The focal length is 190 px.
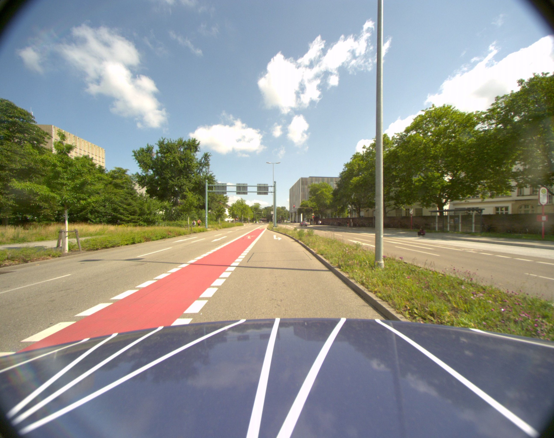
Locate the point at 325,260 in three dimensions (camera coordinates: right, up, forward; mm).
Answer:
(1760, -1451, 7210)

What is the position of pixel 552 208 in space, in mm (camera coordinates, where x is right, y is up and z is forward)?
(51392, 2430, 36458)

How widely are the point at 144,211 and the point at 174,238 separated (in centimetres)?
1584

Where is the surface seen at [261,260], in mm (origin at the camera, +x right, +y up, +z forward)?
(-699, -1682, 8419)

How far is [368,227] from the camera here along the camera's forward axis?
124 ft

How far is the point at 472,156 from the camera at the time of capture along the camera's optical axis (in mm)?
22896

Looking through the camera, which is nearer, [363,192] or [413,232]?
[413,232]

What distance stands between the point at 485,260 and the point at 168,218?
149 ft

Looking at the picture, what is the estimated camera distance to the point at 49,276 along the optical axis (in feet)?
21.3

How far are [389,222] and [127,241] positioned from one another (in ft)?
131

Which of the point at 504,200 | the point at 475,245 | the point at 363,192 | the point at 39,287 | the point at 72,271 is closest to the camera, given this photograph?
the point at 39,287

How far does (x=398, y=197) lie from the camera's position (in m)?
42.4

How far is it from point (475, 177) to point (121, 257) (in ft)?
107

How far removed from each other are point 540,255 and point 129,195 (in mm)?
40163

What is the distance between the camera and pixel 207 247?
41.7 feet

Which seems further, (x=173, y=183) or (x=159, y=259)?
(x=173, y=183)

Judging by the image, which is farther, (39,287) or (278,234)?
(278,234)

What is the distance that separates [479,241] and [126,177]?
47190 mm

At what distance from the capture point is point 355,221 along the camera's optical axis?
47161 millimetres

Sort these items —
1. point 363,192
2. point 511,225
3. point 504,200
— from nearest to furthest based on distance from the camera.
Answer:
point 511,225
point 363,192
point 504,200

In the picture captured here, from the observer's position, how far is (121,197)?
29232mm

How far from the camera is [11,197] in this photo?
50.5 ft

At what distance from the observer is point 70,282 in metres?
5.81
